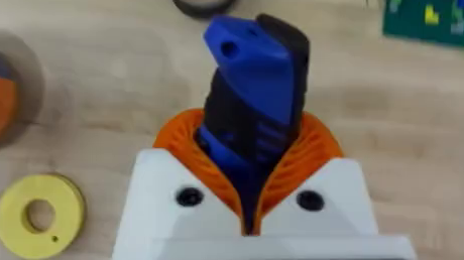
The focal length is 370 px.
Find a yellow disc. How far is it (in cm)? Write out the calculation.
Position in the image: (34, 244)
Edge pixels: (39, 174), (39, 258)
Size in the image = 258 - 174 = 84 px
Actual size ≈ 8.8 cm
Distance from the camera = focal length * actual size / size in the image = 370 * 8.8 / 84 = 38.8 cm
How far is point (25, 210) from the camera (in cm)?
40.2
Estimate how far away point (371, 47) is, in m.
0.450
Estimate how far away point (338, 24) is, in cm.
45.1
